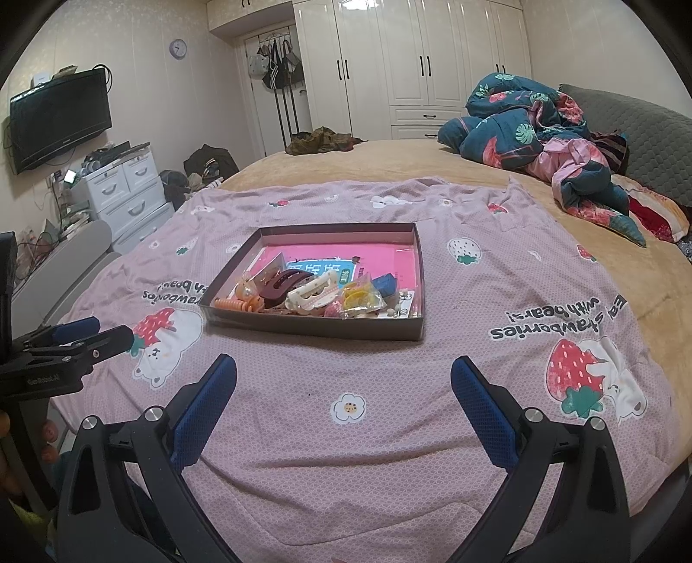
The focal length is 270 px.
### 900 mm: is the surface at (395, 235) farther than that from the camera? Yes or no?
no

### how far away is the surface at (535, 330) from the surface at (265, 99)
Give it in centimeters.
366.1

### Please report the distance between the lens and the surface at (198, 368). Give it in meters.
0.289

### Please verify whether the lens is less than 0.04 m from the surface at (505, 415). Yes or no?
no

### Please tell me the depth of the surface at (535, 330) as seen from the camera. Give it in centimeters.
26.9

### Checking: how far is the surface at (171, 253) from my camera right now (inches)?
21.4

